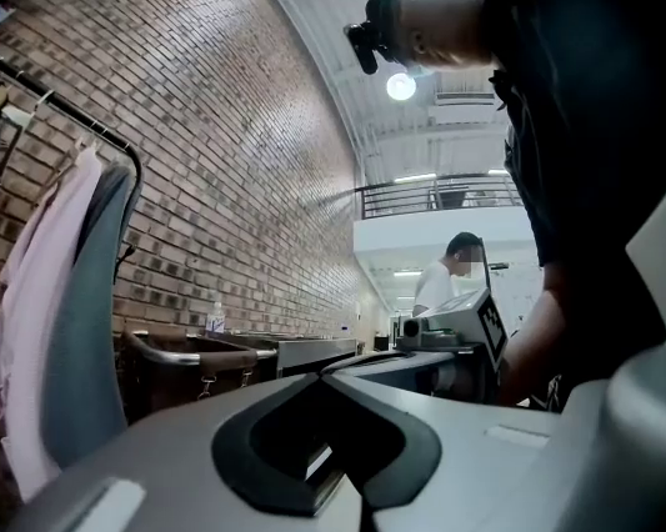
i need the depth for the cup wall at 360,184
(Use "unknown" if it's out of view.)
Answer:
unknown
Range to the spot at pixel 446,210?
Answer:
2954 mm
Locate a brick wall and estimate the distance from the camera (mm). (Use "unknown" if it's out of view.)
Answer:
231,155, 920 mm
